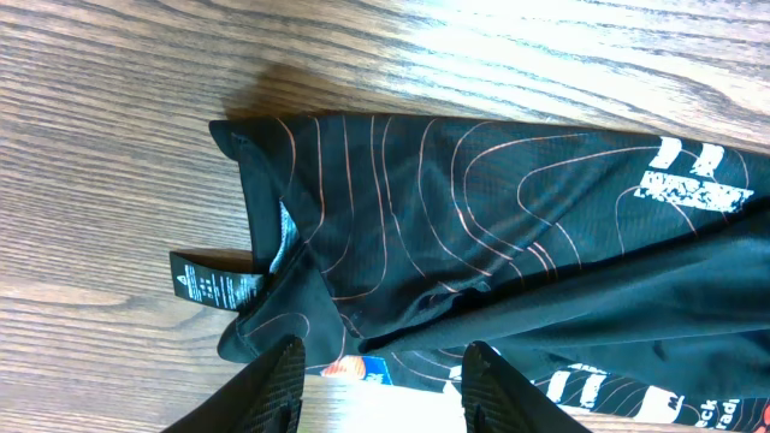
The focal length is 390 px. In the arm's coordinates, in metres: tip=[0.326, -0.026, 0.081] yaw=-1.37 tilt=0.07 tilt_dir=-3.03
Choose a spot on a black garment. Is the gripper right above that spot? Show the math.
Black garment: at (560, 242)
Going straight down, the gripper lands at: (386, 204)
Offset right in the picture ≈ 0.078 m
Offset up in the picture ≈ -0.020 m
Picture right, in the arm's axes = (cos(yaw), sin(yaw)) = (cos(-1.37), sin(-1.37)) = (0.199, -0.980)
Picture up, in the arm's axes = (-sin(yaw), cos(yaw)) = (0.980, 0.199)
Move = offset right × picture right + offset up × picture up = 0.078 × (0.199, -0.980) + (-0.020) × (0.980, 0.199) = (-0.004, -0.080) m
Goal = tip + move = (0.326, -0.026) + (-0.004, -0.080) = (0.322, -0.106) m
Length of the move = √((-0.004)² + (-0.080)²) = 0.080 m
Lined up (within 0.02 m)? 0.080 ≥ 0.02, so no
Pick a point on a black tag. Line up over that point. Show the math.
Black tag: at (220, 289)
Going straight down, the gripper lands at: (386, 204)
Offset right in the picture ≈ -0.083 m
Offset up in the picture ≈ -0.053 m
Picture right, in the arm's axes = (cos(yaw), sin(yaw)) = (cos(-1.37), sin(-1.37)) = (0.199, -0.980)
Picture up, in the arm's axes = (-sin(yaw), cos(yaw)) = (0.980, 0.199)
Move = offset right × picture right + offset up × picture up = -0.083 × (0.199, -0.980) + (-0.053) × (0.980, 0.199) = (-0.068, 0.071) m
Goal = tip + move = (0.326, -0.026) + (-0.068, 0.071) = (0.258, 0.045) m
Length of the move = √((-0.068)² + 0.071²) = 0.098 m
Lined up before the move (within 0.02 m)? 0.098 ≥ 0.02, so no
